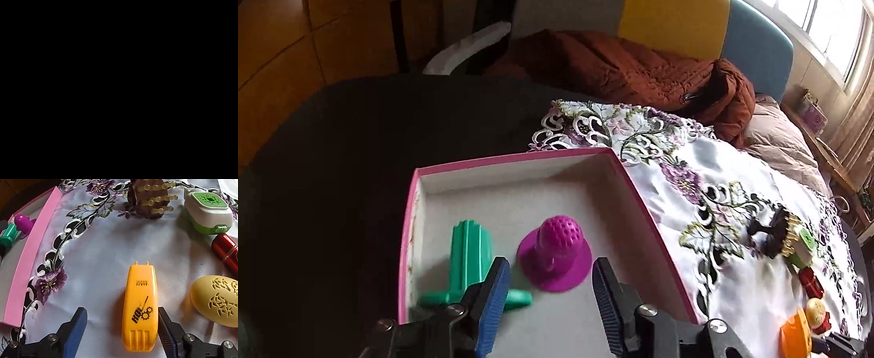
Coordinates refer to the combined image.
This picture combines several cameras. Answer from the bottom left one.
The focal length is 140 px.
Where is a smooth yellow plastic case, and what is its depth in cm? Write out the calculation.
Position in the image: (140, 307)
Edges: (123, 305), (158, 307)
Size in the image = √((158 − 123)² + (307 − 305)²) = 35 px
True size ≈ 2.5 cm
Depth = focal length × true size ÷ size in the image = 140 × 2.5 ÷ 35 = 10.0 cm
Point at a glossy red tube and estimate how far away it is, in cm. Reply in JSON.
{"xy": [237, 259], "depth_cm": 10.1}
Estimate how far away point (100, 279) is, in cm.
14.8
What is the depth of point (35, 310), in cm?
16.3
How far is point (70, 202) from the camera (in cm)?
23.7
